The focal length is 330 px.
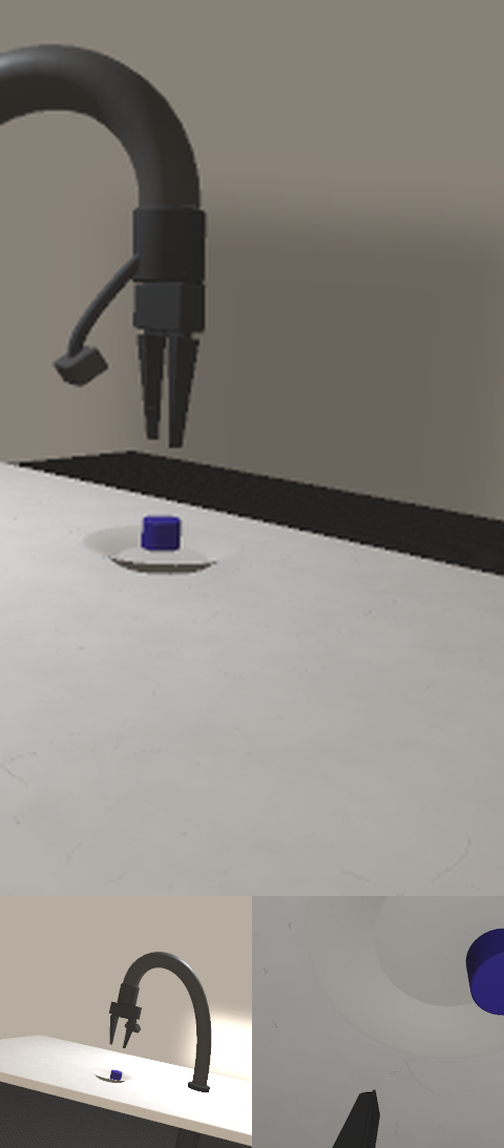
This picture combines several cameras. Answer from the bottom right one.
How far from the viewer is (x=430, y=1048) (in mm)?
237

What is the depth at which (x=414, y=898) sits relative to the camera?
18.4 cm

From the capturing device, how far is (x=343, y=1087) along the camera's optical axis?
11.90 inches

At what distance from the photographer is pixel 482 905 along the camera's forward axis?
180 mm

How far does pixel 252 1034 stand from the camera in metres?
0.273

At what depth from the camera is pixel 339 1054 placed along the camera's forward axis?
27.6cm

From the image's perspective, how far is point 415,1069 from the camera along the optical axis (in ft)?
0.908

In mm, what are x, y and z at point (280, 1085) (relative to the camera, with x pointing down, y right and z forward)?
(55, -83, 309)

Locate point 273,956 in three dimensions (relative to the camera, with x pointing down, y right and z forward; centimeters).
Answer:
(-4.3, -6.7, 22.6)

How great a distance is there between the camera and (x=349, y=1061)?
0.920ft

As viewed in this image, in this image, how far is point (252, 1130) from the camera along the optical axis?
1.178ft
